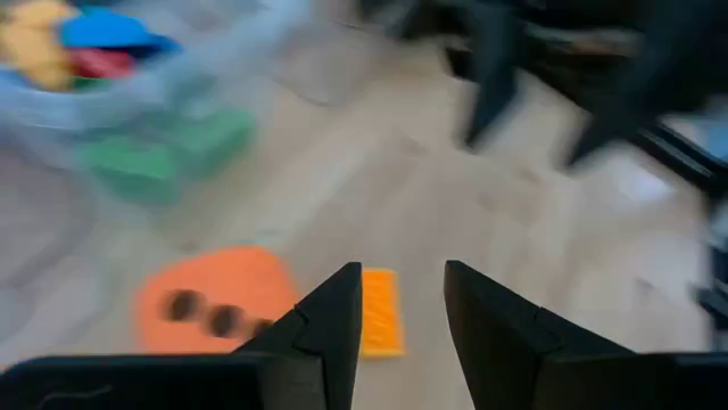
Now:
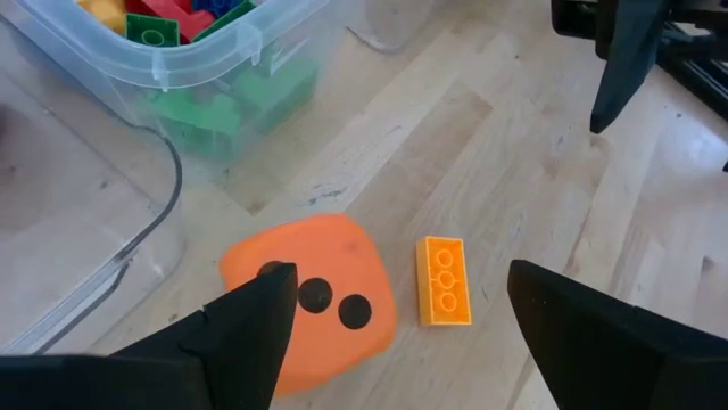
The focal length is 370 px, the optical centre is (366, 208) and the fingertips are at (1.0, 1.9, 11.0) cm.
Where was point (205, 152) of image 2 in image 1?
[140, 196]
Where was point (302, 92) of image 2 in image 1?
[236, 140]
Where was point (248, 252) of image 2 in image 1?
[162, 283]
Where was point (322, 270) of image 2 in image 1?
[231, 296]
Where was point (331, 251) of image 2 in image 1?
[241, 278]
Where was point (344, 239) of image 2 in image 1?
[254, 267]
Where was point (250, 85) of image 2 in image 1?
[184, 134]
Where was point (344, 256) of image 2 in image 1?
[254, 283]
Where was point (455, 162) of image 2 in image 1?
[392, 201]
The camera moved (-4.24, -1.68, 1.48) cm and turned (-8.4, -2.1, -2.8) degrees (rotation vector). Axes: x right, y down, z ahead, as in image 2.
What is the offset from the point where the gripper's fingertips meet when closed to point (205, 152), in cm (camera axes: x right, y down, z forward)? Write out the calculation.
In image 1: (140, 196)
Lens distortion: small
With the camera's turn undone = (140, 196) rotated by (8.4, 2.1, 2.8) degrees = (157, 131)
Parallax in x = 157 - 205 = -48 px
Pixels from centre = 157 - 366 = -209 px
Depth = (focal length * move right - pixels from centre * move ahead) / parallax = (370 * (-4.24) - (-209) * 1.48) / (-48) = (-1568.8 - (-309.32)) / (-48) = -1259.48 / (-48) = 26.2 cm
Right of the camera = (x - centre x) * depth / focal length = (205 - 366) * 26.2 / 370 = -11.4 cm
Down from the camera = (y - centre y) * depth / focal length = (152 - 208) * 26.2 / 370 = -4.0 cm
Offset = (right, down, depth) - fingertips = (-11.4, -4.0, 26.2) - (1.0, 1.9, 11.0) = (-12.4, -5.9, 15.2) cm
Is that point where the fingertips would close? no
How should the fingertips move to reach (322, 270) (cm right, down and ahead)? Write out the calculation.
In image 1: (231, 296)
Lens distortion: small
With the camera's turn undone = (231, 296) rotated by (8.4, 2.1, 2.8) degrees = (246, 233)
Parallax in x = 246 - 322 = -76 px
Pixels from centre = 246 - 366 = -120 px
Depth = (focal length * move right - pixels from centre * move ahead) / parallax = (370 * (-4.24) - (-120) * 1.48) / (-76) = (-1568.8 - (-177.6)) / (-76) = -1391.2 / (-76) = 18.3 cm
Right of the camera = (x - centre x) * depth / focal length = (322 - 366) * 18.3 / 370 = -2.2 cm
Down from the camera = (y - centre y) * depth / focal length = (270 - 208) * 18.3 / 370 = 3.1 cm
Offset = (right, down, depth) - fingertips = (-2.2, 3.1, 18.3) - (1.0, 1.9, 11.0) = (-3.2, 1.2, 7.3) cm
Is that point where the fingertips would close? no
